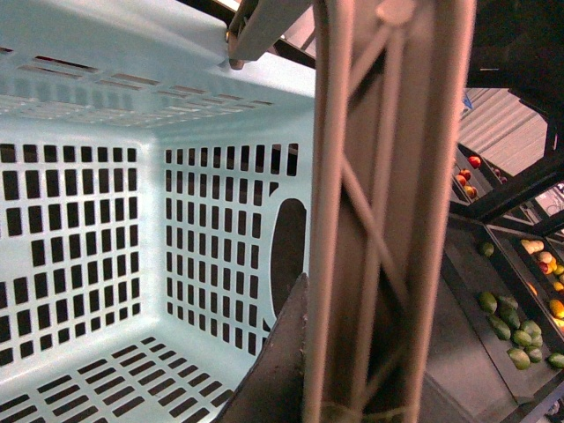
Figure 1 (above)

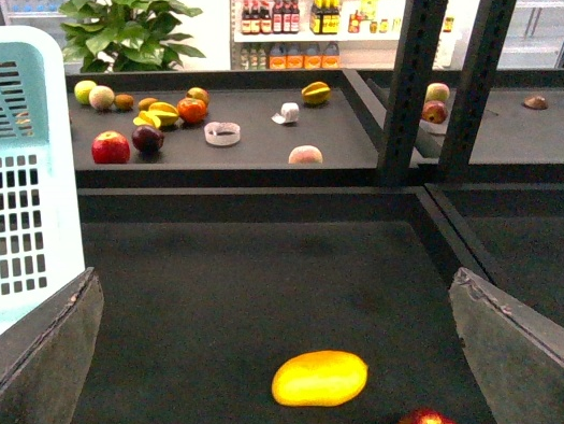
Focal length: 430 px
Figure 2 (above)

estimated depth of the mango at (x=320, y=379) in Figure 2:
0.525m
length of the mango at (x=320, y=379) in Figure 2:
0.118m
